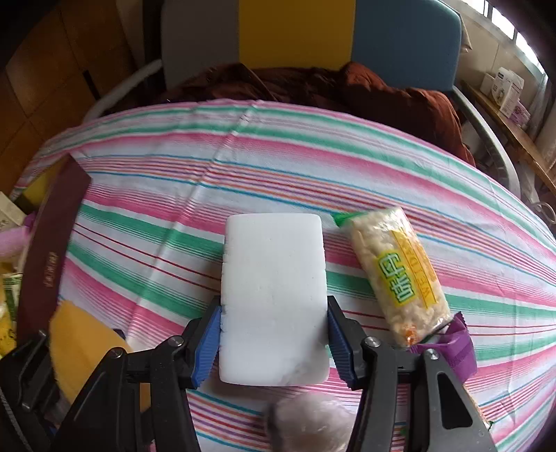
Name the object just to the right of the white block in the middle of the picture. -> a yellow snack packet
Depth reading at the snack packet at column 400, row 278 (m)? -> approximately 0.127 m
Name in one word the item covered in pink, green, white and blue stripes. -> tablecloth
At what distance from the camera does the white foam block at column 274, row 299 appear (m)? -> approximately 0.103 m
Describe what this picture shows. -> A black gripper is at a white block on a table with a striped cloth, with snack packets and other items around it and chairs in the background.
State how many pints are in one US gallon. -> There are 8 pints in one US gallon.
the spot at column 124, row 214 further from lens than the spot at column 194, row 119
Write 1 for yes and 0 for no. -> 0
